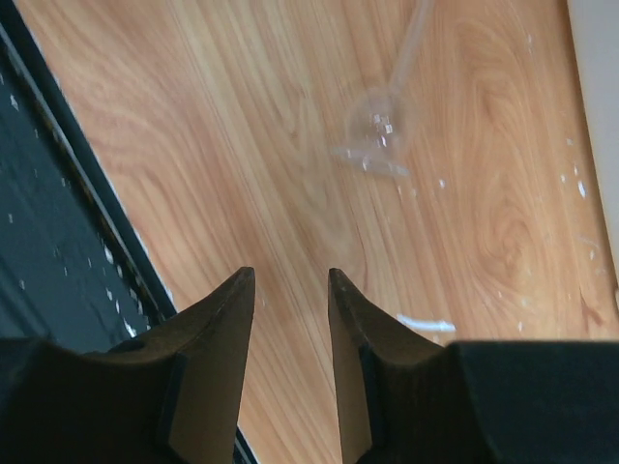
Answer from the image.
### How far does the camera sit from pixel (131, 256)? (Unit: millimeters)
It's about 166 mm away.

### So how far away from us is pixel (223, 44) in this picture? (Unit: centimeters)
Estimated at 15.3 cm.

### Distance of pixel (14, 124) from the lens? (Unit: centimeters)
Maybe 14.7 cm.

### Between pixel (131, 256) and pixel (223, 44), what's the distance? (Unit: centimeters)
~9.9 cm

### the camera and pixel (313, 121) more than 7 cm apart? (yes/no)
yes

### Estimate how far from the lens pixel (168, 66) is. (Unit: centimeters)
I'd estimate 15.1 cm.

